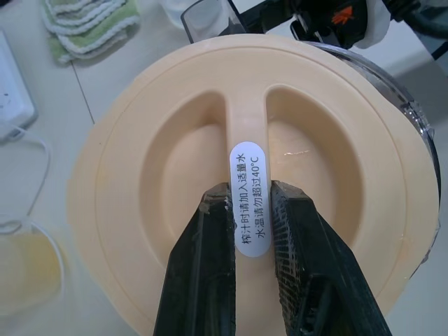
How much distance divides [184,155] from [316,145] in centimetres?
5.7

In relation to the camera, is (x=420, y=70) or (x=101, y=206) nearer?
(x=101, y=206)

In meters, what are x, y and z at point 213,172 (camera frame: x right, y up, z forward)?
(-0.004, -0.001, 0.117)

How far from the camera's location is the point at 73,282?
344 mm

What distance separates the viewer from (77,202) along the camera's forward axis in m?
0.105

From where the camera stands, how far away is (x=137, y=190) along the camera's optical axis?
0.106m

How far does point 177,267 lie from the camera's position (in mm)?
63

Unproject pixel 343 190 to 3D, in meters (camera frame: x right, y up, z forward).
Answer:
(0.048, -0.009, 0.110)

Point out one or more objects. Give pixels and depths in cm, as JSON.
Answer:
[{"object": "white label", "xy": [248, 202], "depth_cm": 9.9}, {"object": "raised ridge", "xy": [247, 118], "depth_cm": 10.6}]

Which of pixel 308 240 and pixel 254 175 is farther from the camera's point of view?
pixel 254 175

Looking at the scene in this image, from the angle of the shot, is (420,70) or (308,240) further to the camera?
(420,70)

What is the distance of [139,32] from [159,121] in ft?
1.086

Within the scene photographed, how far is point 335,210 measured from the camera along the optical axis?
11.1 cm

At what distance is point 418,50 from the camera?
30.2 cm

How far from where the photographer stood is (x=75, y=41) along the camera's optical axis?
38.0cm

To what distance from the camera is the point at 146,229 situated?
4.12 inches

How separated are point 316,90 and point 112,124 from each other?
0.082 meters

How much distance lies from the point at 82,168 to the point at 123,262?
0.039 meters
